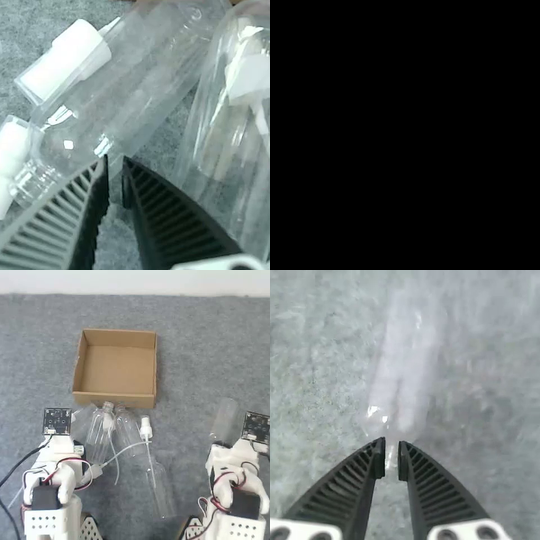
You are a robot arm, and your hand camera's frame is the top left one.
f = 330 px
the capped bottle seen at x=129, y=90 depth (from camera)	16.3 centimetres
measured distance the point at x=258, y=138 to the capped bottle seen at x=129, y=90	6.6 centimetres
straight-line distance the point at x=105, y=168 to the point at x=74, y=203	2.6 centimetres
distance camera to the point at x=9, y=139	14.5 centimetres
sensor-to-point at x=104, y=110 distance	15.8 centimetres
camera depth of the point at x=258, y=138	15.6 centimetres
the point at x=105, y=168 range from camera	13.0 centimetres
